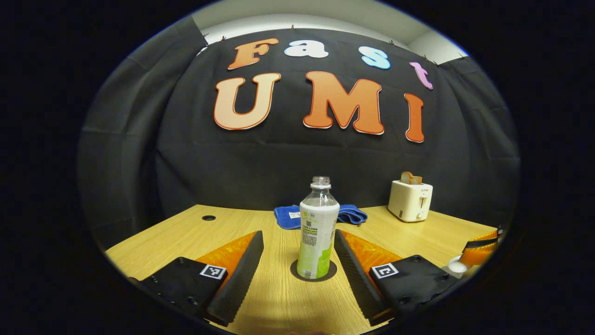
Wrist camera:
So how far away from us is the counter seen at [186, 232] in this picture? Roughly is fine. Reply in plain English.
Answer: It's 308 millimeters away.
Let me know whether point [196, 138] is farther from the camera than 900 millimeters.
Answer: No.
How far back from the lens is point [175, 128]? Roughly is fine. Reply in plain English.
Answer: About 511 millimeters.
Which lies at a shorter distance from the camera: point [202, 189] or point [305, 204]? Reply in plain English.
Answer: Point [305, 204], it seems.
please estimate depth for point [234, 210]
Roughly is fine. Reply in plain English.
Answer: That's 576 millimeters.
What depth would a depth sensor at the camera report for point [386, 180]? Roughly is fine. Reply in plain English.
Answer: Looks like 609 millimeters.
What's the camera's distance to point [345, 76]? Roughly is fine. Reply in plain English.
Answer: It's roughly 542 millimeters from the lens.
Say how far point [234, 210] is from the counter seen at [186, 232]. Roughly is fine. Reply in plain English.
Answer: Best guess: 274 millimeters.
